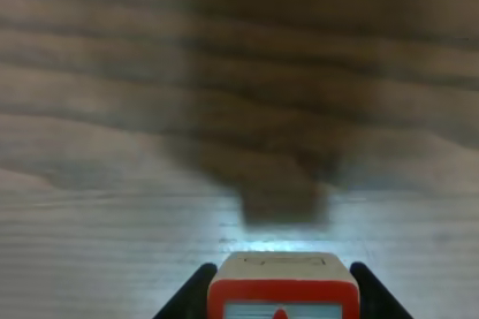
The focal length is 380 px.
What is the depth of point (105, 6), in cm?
10.3
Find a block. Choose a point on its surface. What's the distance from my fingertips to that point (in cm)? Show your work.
Where the fingertips would meet: at (273, 286), depth ~ 9.5 cm
Block: at (282, 295), depth ~ 7.1 cm
Forward = object depth - fingertip depth = 7.1 - 9.5 = -2.4 cm
Right of the fingertips ~ 0.2 cm
Down from the fingertips ~ -0.7 cm
Total distance = sqrt(forward**2 + right**2 + down**2) = sqrt((-2.4)**2 + 0.2**2 + (-0.7)**2) = 2.5 cm
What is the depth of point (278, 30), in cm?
10.5
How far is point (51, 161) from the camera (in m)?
0.116
